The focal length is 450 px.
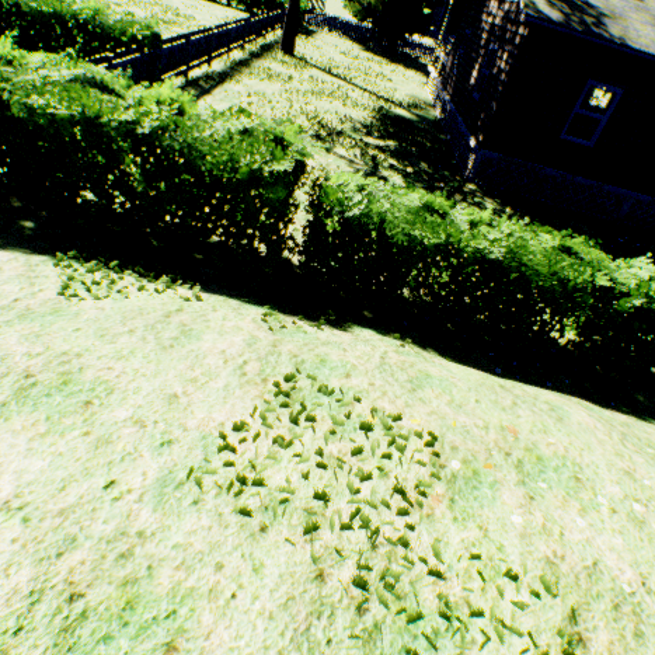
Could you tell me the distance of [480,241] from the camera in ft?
19.5

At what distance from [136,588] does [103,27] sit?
526 inches

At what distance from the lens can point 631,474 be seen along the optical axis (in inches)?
156

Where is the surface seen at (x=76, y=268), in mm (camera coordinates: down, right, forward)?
(-760, -3083, 5740)

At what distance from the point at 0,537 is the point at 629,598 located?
3.74 m

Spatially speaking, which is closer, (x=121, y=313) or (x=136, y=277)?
(x=121, y=313)

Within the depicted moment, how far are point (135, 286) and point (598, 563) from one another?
5.42 m

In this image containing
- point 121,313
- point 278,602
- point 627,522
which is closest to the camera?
point 278,602

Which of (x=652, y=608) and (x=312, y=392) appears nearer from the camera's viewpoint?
(x=652, y=608)

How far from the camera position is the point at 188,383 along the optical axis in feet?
13.2

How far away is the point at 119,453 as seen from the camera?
3.27 m

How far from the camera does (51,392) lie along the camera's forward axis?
3.73 m

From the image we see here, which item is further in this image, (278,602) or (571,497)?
(571,497)

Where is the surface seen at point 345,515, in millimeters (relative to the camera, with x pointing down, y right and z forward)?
(1230, 135, 3099)

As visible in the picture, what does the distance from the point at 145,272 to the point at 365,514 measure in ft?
15.5

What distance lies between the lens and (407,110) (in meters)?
18.9

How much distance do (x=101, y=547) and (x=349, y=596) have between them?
142 centimetres

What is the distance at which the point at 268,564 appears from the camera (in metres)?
2.77

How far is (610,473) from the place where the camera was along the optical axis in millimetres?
3901

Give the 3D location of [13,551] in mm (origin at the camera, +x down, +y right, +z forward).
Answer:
(1188, -1677, 2659)

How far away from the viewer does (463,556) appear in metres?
2.96

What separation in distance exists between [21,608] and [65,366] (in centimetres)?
196

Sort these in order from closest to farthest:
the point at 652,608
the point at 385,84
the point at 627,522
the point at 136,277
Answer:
the point at 652,608 < the point at 627,522 < the point at 136,277 < the point at 385,84
